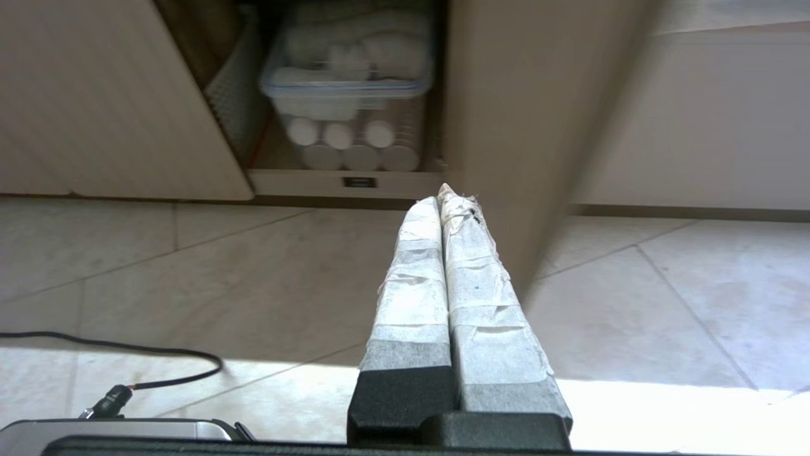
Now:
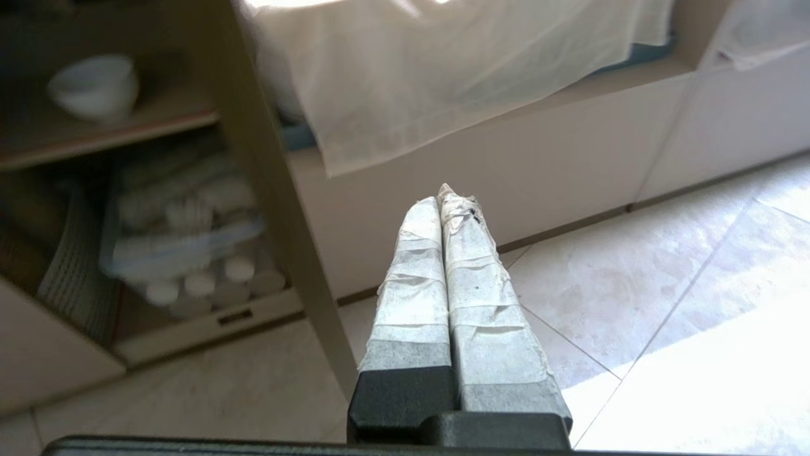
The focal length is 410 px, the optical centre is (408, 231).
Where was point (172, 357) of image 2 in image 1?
[291, 203]
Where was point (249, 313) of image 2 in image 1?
[373, 183]
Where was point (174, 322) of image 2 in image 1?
[304, 168]
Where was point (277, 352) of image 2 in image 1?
[386, 232]
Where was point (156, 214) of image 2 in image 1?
[319, 54]
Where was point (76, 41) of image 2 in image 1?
out of view
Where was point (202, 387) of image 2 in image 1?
[310, 239]
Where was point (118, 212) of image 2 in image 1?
[285, 42]
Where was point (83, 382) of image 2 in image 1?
[216, 195]
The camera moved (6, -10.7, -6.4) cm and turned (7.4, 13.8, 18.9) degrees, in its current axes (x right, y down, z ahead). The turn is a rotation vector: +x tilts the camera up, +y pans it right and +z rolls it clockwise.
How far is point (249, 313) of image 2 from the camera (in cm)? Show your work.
In image 1: (373, 183)
Lens distortion: small
Without the rotation = (373, 183) rotated by (-7.4, -13.8, -18.9) degrees = (266, 266)
Disparity in y = 266 - 313 = -47 px
Pixels from centre = 266 - 231 = 35 px
Depth = (focal length * move down - pixels from centre * move ahead) / disparity = (410 * (-10.7) - 35 * (-6.4)) / (-47) = (-4387 - (-224)) / (-47) = -4163 / (-47) = 88.6 cm
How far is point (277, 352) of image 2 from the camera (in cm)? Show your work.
In image 1: (386, 232)
Lens distortion: small
Without the rotation = (386, 232) rotated by (-7.4, -13.8, -18.9) degrees = (295, 310)
Disparity in y = 310 - 352 = -42 px
Pixels from centre = 310 - 231 = 79 px
Depth = (focal length * move down - pixels from centre * move ahead) / disparity = (410 * (-10.7) - 79 * (-6.4)) / (-42) = (-4387 - (-505.6)) / (-42) = -3881.4 / (-42) = 92.4 cm
